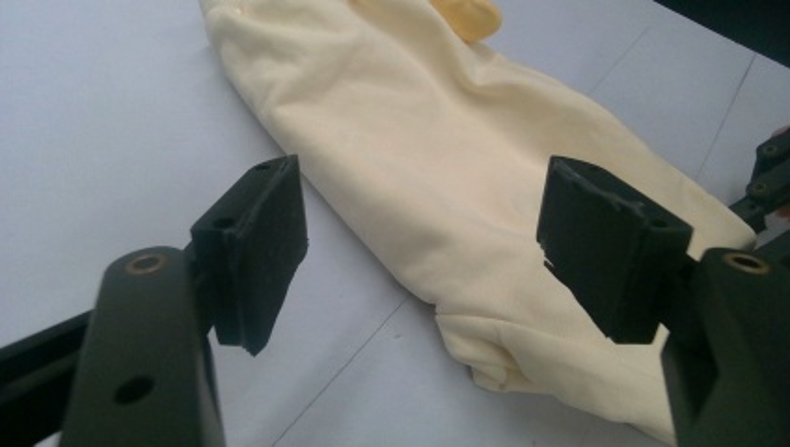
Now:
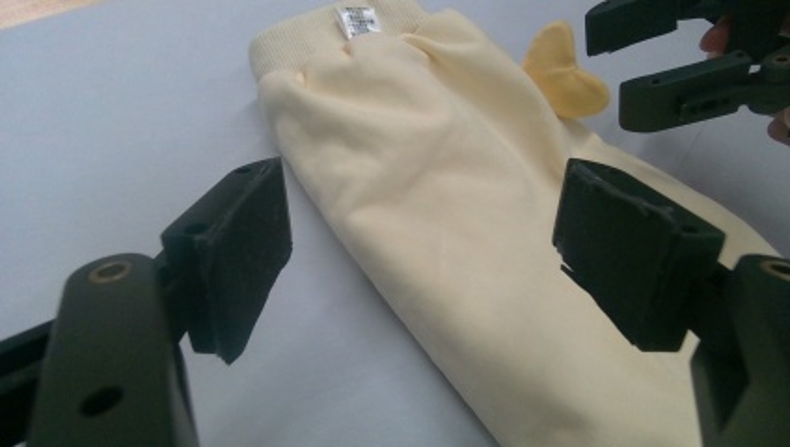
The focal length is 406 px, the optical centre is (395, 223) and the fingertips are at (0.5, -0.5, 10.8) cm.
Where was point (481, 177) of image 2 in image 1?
[390, 86]
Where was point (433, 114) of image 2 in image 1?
[344, 33]
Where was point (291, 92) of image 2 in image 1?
[230, 20]
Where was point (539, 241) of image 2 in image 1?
[440, 136]
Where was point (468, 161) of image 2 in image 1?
[378, 72]
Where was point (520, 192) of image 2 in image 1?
[427, 101]
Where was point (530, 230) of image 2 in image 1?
[432, 128]
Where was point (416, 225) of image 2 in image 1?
[330, 117]
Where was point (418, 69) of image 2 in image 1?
[333, 2]
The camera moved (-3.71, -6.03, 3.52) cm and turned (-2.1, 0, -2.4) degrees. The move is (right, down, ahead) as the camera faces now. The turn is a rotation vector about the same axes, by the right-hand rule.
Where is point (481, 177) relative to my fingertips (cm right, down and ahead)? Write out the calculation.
Match in image 1: (390, 86)
Lens distortion: small
Corrected for the turn = (390, 86) rotated by (2.1, 0, 2.4) degrees = (396, 69)
Disparity in y = 69 − 177 = -108 px
Pixels from centre = 69 − 223 = -154 px
Depth = (focal length × move down − pixels from centre × move ahead) / disparity = (406 × (-6.03) − (-154) × 3.52) / (-108) = (-2448.18 − (-542.08)) / (-108) = -1906.1 / (-108) = 17.6 cm
Right of the camera = (x − centre x) × depth / focal length = (481 − 395) × 17.6 / 406 = 3.7 cm
Down from the camera = (y − centre y) × depth / focal length = (177 − 223) × 17.6 / 406 = -2.0 cm
From the fingertips = (right, down, depth) − fingertips = (3.7, -2.0, 17.6) − (0.5, -0.5, 10.8) = (3.2, -1.5, 6.8) cm
Would the fingertips close on that exact spot? no
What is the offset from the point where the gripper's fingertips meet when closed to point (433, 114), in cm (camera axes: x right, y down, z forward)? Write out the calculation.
Match in image 1: (344, 33)
Lens distortion: small
Corrected for the turn = (344, 33) rotated by (2.1, 0, 2.4) degrees = (352, 13)
Disparity in y = 13 − 114 = -101 px
Pixels from centre = 13 − 223 = -210 px
Depth = (focal length × move down − pixels from centre × move ahead) / disparity = (406 × (-6.03) − (-210) × 3.52) / (-101) = (-2448.18 − (-739.2)) / (-101) = -1708.98 / (-101) = 16.9 cm
Right of the camera = (x − centre x) × depth / focal length = (433 − 395) × 16.9 / 406 = 1.6 cm
Down from the camera = (y − centre y) × depth / focal length = (114 − 223) × 16.9 / 406 = -4.5 cm
From the fingertips = (right, down, depth) − fingertips = (1.6, -4.5, 16.9) − (0.5, -0.5, 10.8) = (1.1, -4.0, 6.1) cm
Would the fingertips close on that exact spot? no
